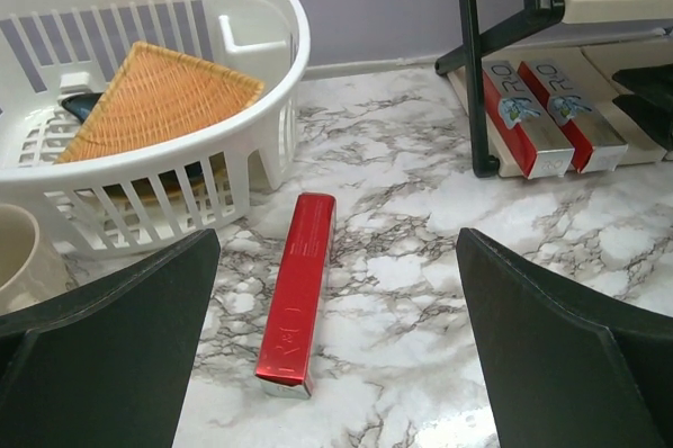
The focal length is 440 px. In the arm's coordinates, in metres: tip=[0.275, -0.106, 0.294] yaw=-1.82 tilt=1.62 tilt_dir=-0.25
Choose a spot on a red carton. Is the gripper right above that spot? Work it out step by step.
Red carton: at (285, 355)
Going straight down, the gripper lands at: (331, 441)
Offset right in the picture ≈ -0.039 m
Offset up in the picture ≈ 0.051 m
Picture right, in the arm's axes = (cos(yaw), sin(yaw)) = (cos(-1.82), sin(-1.82)) = (-0.247, -0.969)
Picture up, in the arm's axes = (-sin(yaw), cos(yaw)) = (0.969, -0.247)
Move = offset right × picture right + offset up × picture up = -0.039 × (-0.247, -0.969) + 0.051 × (0.969, -0.247) = (0.059, 0.025) m
Target = tip + move = (0.275, -0.106) + (0.059, 0.025) = (0.334, -0.081) m
Distance to move = √(0.059² + 0.025²) = 0.064 m
Lined up (within 0.02 m)? 0.064 ≥ 0.02, so no
